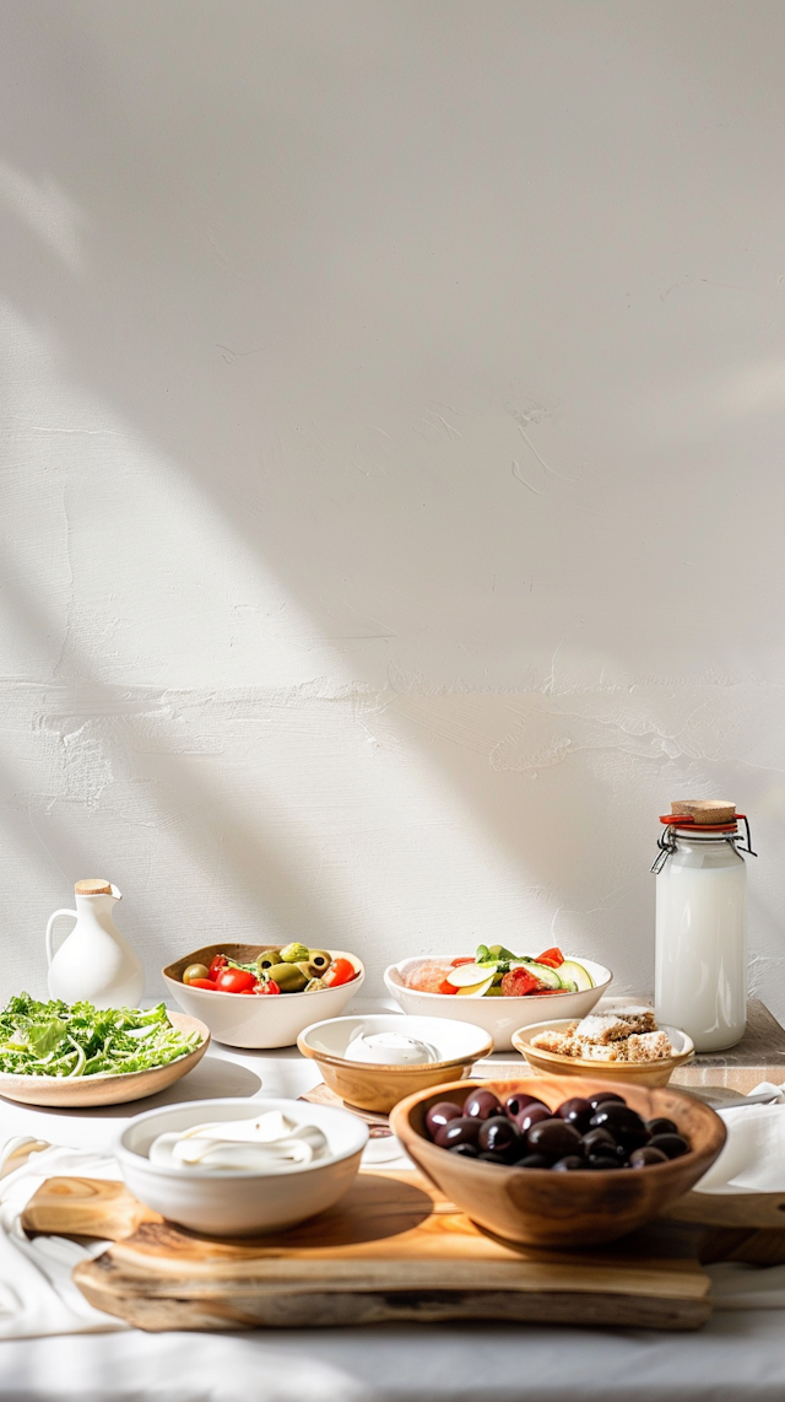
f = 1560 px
Operator: The white ceramic bowl at (x=242, y=1188) and the glass milk bottle: which of them is farther from the lens? Answer in JSON.
Robot: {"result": "glass milk bottle"}
Operator: The white ceramic pitcher and the wooden bowl with white dip at (x=391, y=1056): which of them is farther from the lens? Answer in JSON.
Robot: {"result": "white ceramic pitcher"}
Operator: The ceramic bowl of chopped salad at (x=499, y=987) and the wooden bowl of black olives at (x=558, y=1154): which of them is farther from the lens? Answer in JSON.
Robot: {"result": "ceramic bowl of chopped salad"}
Operator: Point (x=183, y=479) and point (x=290, y=997): which of them is farther from the lens? Answer in JSON.
Robot: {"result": "point (x=183, y=479)"}
Operator: Quick one: depth of point (x=119, y=528), in meters? Answer in JSON.
Robot: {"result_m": 1.44}
Operator: What's the distance from my viewpoint to point (x=721, y=546), in meters? Answer in JSON.
Robot: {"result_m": 1.44}
Operator: How far is the ceramic bowl of chopped salad at (x=499, y=987) located from the wooden bowl of black olives at (x=558, y=1154), in meters? Answer in JSON.
Robot: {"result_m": 0.41}
